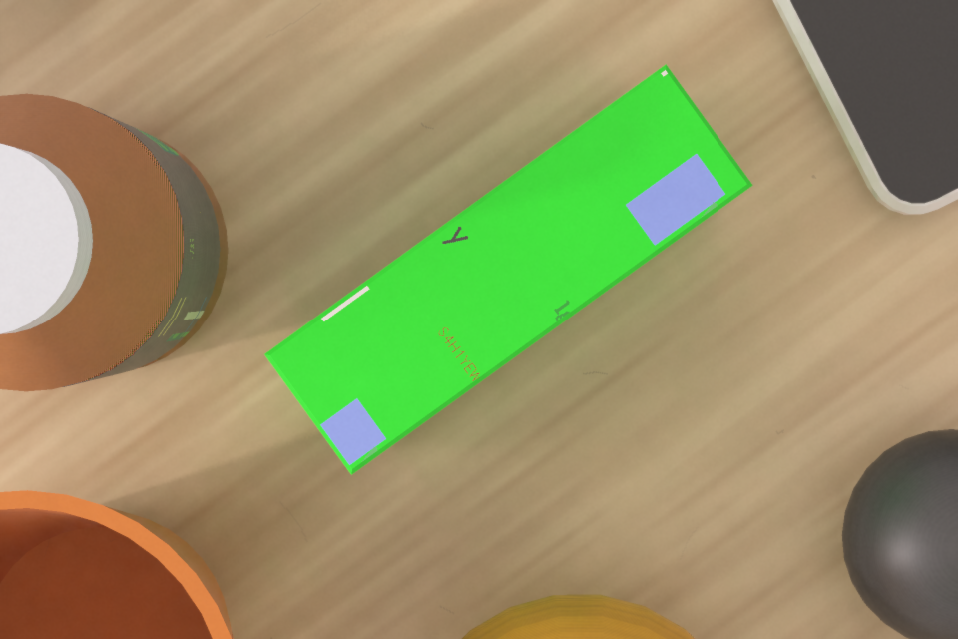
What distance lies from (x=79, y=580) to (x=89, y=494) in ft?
0.057

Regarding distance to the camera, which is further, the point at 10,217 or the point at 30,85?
the point at 30,85

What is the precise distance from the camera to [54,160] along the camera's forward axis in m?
0.375

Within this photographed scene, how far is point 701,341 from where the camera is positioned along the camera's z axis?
47.2cm

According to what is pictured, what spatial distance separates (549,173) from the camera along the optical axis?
401 millimetres

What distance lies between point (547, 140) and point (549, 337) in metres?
0.040

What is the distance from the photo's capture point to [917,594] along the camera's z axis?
0.435m

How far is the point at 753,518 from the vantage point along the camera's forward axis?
47.3 centimetres

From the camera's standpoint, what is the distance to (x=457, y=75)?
0.472 m

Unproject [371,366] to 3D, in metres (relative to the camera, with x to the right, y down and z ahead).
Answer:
(-0.019, 0.008, 0.402)

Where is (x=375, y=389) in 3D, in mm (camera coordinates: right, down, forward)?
(-18, 12, 402)

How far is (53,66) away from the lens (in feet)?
1.549

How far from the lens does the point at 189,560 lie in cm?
41.2

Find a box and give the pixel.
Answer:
[508, 270]

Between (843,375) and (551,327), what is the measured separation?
0.094 meters

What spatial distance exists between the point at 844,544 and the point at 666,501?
0.131 ft

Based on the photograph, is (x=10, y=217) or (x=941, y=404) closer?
(x=10, y=217)
